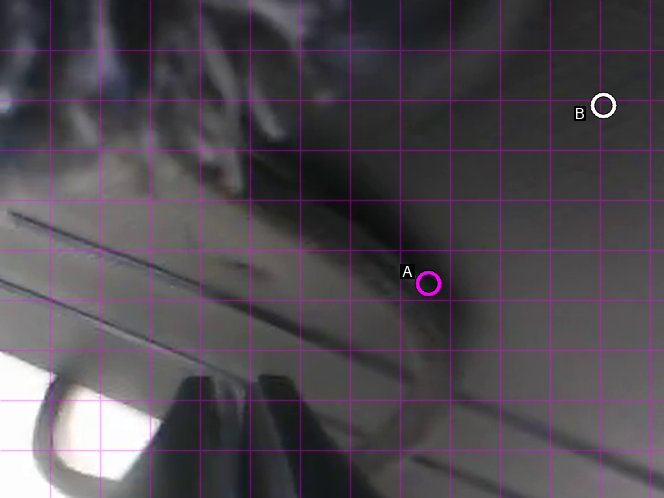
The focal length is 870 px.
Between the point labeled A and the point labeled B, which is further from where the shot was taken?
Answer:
the point labeled A
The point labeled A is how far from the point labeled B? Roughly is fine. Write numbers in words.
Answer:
forty-seven millimetres
